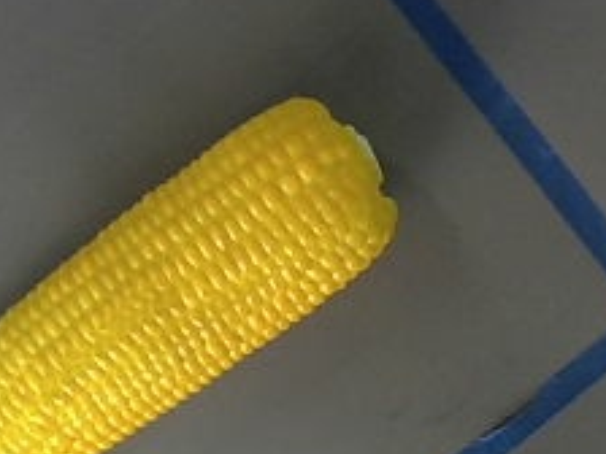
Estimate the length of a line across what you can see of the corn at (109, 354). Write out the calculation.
True span ~ 4.7 cm
Edges: (52, 276), (156, 418)
Span in the image = sqrt((156 - 52)**2 + (418 - 276)**2) = 176 px
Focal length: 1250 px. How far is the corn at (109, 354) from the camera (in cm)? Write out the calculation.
Distance from the camera = focal length * true span / span in the image = 1250 * 4.7 / 176 = 33.4 cm
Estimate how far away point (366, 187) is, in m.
0.325
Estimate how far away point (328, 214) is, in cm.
32.2
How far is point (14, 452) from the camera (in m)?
0.335
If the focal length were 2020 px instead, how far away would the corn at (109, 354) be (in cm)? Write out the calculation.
Distance from the camera = focal length * true span / span in the image = 2020 * 4.7 / 176 = 53.9 cm
